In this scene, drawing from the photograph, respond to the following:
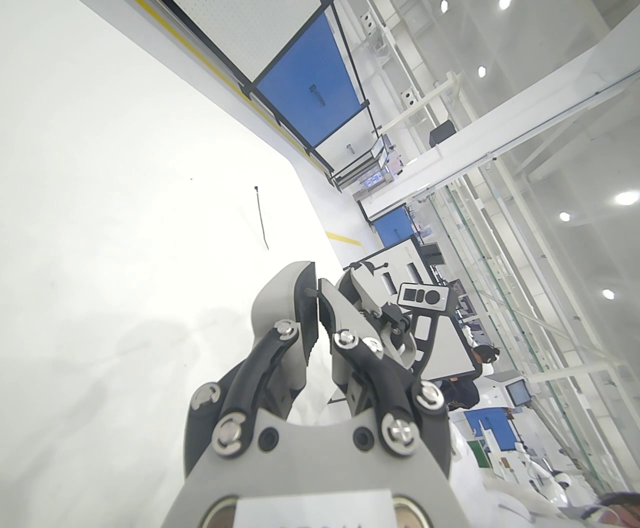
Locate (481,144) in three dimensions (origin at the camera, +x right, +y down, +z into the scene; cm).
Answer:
(223.9, -183.7, 303.9)

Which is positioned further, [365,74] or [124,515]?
[365,74]

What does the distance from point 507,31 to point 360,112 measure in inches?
90.40

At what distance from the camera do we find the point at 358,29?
4.25 m

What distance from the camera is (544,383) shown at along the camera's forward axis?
12.719ft

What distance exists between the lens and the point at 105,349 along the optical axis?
6.06 inches

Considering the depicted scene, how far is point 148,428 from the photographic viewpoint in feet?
0.51

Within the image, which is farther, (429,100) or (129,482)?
(429,100)

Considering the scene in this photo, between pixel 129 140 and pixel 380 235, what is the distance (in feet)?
14.86

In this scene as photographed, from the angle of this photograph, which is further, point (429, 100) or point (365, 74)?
point (365, 74)

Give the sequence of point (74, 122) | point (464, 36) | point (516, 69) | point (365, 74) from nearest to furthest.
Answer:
point (74, 122) → point (516, 69) → point (464, 36) → point (365, 74)

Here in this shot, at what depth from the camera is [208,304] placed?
0.783ft

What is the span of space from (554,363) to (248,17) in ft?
20.27

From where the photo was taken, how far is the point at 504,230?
4.21m

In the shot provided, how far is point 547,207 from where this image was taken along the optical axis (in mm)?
3627

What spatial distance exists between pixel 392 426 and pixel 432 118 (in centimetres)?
572.3

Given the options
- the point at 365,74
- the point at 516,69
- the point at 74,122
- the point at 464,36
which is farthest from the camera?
the point at 365,74

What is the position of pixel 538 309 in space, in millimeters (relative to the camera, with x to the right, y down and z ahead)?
(4056, 551, 4070)

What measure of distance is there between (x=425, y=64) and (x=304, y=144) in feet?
11.51

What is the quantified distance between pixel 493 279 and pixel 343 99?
13.790 feet

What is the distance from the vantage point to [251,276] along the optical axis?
1.038ft

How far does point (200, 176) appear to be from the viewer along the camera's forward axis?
0.31 m

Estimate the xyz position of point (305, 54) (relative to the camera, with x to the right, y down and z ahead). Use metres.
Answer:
(-0.093, -1.862, 1.850)
